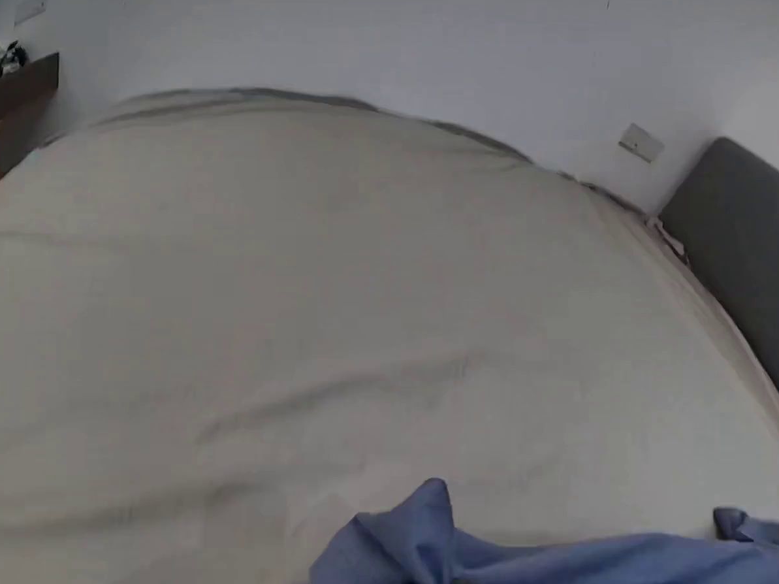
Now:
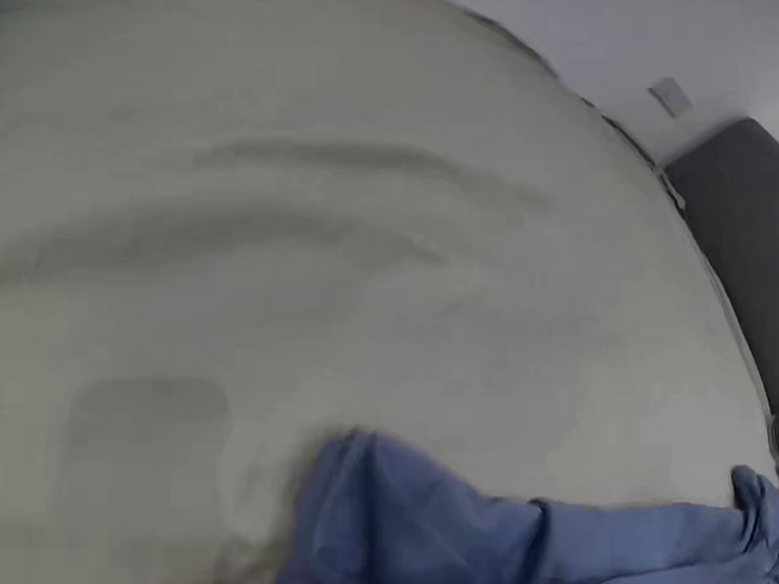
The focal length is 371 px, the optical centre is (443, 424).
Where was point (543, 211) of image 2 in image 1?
[455, 393]
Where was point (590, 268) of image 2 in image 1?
[499, 429]
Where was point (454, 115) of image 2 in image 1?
[382, 325]
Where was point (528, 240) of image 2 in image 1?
[430, 435]
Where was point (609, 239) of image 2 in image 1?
[538, 381]
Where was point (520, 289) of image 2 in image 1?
[412, 484]
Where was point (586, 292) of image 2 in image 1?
[485, 459]
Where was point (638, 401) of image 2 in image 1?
[532, 538]
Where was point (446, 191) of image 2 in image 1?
[360, 422]
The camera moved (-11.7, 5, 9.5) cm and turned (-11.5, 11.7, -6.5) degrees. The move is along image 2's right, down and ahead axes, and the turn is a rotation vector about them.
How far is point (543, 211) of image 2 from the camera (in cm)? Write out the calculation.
In image 1: (455, 393)
Lens distortion: too large to triangulate
Estimated depth ~ 22.2 cm
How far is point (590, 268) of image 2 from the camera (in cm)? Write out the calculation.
In image 1: (499, 429)
Lens distortion: too large to triangulate
Estimated depth ~ 23.4 cm
